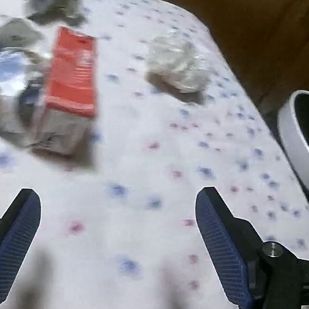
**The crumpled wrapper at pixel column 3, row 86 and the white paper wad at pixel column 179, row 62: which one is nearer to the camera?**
crumpled wrapper

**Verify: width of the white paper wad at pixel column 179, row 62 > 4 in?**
No.

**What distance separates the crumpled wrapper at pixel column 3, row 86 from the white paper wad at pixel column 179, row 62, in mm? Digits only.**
164

